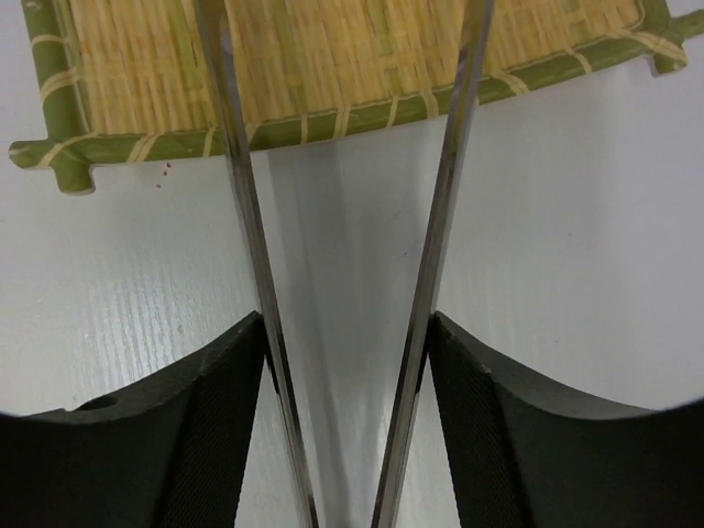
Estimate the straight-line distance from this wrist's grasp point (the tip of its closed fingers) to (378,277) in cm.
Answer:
2.7

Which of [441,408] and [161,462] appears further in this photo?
[441,408]

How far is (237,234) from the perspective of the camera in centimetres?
16.0

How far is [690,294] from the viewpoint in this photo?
18.0cm

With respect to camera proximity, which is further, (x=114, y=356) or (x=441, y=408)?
(x=114, y=356)

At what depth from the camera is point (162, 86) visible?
14.1 centimetres

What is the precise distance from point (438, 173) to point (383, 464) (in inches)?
4.61

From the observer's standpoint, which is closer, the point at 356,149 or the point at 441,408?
the point at 441,408

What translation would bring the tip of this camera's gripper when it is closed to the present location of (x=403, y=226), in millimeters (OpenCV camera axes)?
(22, -36, 17)

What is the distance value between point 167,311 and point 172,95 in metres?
0.076

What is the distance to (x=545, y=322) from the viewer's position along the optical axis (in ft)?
0.571

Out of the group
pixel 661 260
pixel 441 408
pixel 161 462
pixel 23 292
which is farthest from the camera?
pixel 661 260

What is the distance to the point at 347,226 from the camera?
16.4 centimetres

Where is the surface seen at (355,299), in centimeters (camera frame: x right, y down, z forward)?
(0.2, 1.3, 16.6)

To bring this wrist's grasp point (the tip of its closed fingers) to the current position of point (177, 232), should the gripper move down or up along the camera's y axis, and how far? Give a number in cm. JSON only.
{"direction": "up", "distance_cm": 3.3}

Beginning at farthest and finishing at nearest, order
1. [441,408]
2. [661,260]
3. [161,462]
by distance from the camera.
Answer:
[661,260]
[441,408]
[161,462]

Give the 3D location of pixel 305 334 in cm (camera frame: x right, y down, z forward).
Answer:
(-1.7, 2.7, 16.5)

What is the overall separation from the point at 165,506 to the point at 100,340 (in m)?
0.105

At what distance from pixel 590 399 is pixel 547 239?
0.107 m

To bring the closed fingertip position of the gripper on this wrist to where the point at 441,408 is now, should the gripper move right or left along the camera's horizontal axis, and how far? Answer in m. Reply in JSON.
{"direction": "right", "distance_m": 0.030}

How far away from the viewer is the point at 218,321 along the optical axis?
161 millimetres

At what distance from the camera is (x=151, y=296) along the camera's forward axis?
158mm

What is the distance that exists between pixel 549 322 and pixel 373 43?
128 millimetres

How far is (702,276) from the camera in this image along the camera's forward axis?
0.591 ft

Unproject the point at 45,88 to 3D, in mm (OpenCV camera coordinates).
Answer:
(-93, -54, 130)

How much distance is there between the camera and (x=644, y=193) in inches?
6.90

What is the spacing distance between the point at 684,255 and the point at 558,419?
16.3 cm
